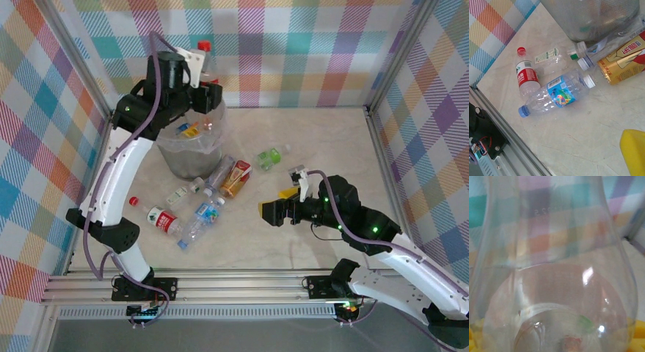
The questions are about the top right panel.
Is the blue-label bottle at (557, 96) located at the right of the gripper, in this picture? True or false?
true

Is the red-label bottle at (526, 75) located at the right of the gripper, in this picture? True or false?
false

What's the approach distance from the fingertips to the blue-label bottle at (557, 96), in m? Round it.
0.25

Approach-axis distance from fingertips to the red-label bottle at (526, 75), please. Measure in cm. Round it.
36

